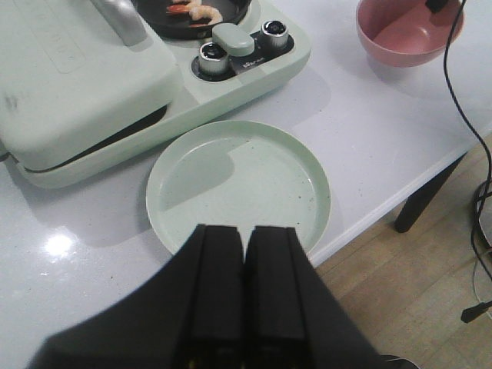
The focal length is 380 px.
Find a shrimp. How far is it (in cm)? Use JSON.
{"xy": [216, 17], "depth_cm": 47.0}
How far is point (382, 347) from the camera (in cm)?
104.3
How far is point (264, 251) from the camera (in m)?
0.099
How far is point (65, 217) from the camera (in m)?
0.372
